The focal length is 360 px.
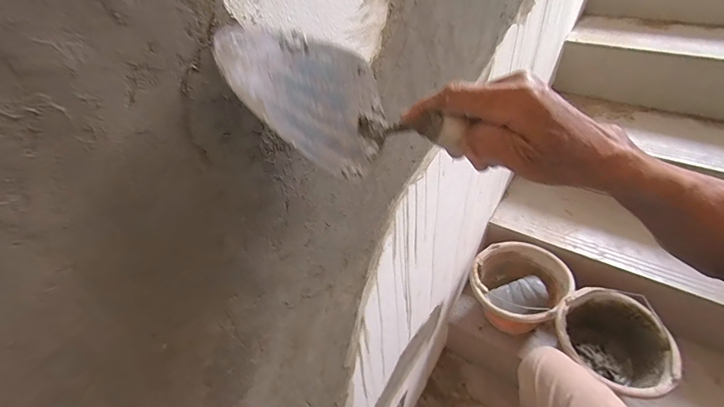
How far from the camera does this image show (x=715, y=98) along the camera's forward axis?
109.4cm

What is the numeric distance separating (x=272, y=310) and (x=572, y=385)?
52.9 cm

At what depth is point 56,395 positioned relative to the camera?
0.184 meters

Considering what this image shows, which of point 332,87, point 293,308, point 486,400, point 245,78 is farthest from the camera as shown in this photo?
point 486,400

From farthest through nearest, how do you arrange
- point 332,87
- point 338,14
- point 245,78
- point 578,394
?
point 578,394, point 338,14, point 332,87, point 245,78

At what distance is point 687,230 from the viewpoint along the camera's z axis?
29.9 cm

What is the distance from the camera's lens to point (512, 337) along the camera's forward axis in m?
1.021

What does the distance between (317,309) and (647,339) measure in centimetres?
90.9

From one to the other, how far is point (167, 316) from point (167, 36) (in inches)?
6.27

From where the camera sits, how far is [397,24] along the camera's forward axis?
1.075 ft

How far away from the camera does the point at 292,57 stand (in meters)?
0.211

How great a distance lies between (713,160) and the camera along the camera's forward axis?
37.24 inches

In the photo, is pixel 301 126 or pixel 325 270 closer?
pixel 301 126

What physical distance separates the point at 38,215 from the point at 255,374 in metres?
0.230

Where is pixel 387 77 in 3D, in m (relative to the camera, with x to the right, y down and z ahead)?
(0.024, -0.120, 0.344)

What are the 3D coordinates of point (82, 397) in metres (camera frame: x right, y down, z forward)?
(-0.152, 0.105, 0.197)

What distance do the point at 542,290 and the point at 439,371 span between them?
410 mm

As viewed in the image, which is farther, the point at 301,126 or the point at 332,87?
the point at 332,87

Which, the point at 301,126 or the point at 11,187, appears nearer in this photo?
the point at 11,187

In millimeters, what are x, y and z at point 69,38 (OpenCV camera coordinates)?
(-113, -64, 140)

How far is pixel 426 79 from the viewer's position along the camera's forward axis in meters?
0.419

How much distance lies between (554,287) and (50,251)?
1.079m

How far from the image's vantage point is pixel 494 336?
3.387ft
